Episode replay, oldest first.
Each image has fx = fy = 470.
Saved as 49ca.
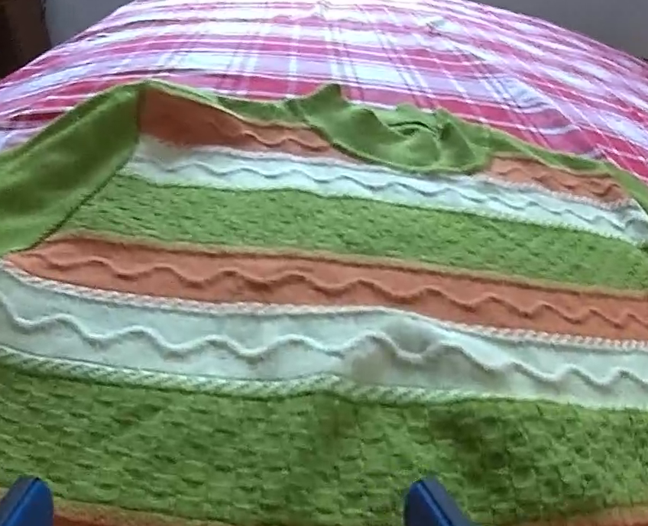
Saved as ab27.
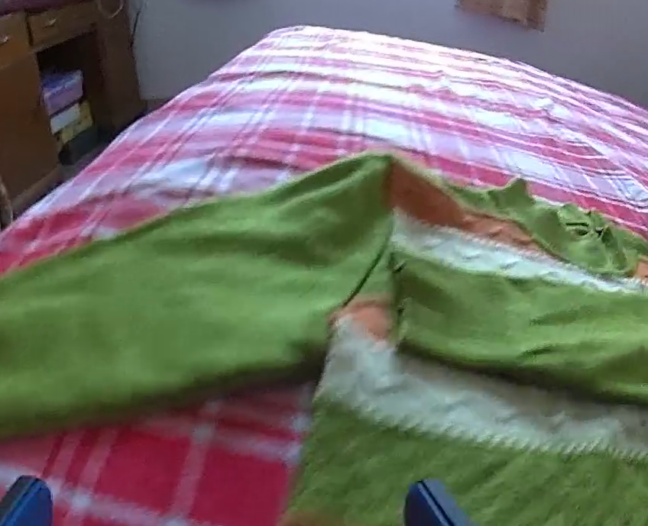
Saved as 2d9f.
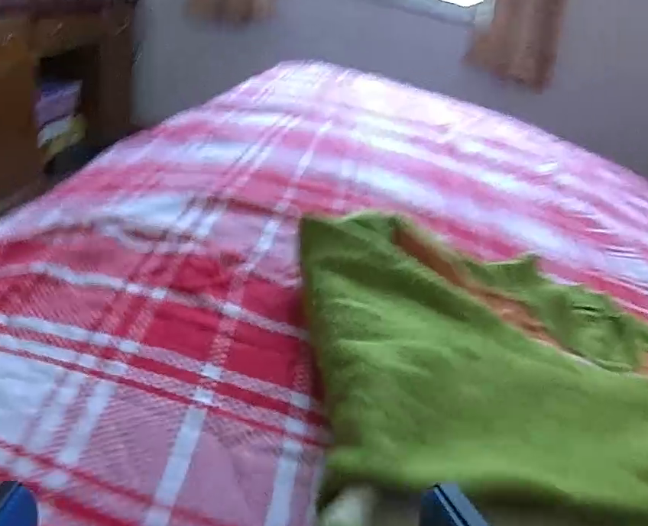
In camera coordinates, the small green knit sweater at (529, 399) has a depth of 0.211 m.
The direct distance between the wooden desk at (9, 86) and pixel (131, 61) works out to 0.848 m.
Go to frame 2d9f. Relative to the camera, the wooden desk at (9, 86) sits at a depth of 1.170 m.
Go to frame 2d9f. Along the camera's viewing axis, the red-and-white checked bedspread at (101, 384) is 0.166 m out.
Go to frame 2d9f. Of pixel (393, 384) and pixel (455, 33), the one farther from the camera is pixel (455, 33).
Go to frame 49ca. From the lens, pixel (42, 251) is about 0.177 m away.
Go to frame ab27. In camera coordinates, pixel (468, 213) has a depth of 0.333 m.
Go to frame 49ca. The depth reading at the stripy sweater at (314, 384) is 0.149 m.
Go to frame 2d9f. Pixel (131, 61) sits 1.927 m from the camera.
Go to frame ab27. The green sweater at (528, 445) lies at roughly 0.178 m from the camera.
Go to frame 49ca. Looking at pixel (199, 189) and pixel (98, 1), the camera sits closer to pixel (199, 189).
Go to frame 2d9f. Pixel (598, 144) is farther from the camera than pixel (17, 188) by 0.606 m.
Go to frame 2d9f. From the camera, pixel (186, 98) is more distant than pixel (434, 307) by 1.858 m.
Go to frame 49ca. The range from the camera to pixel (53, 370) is 0.140 m.
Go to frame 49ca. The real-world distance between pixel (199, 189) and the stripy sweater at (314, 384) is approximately 0.129 m.
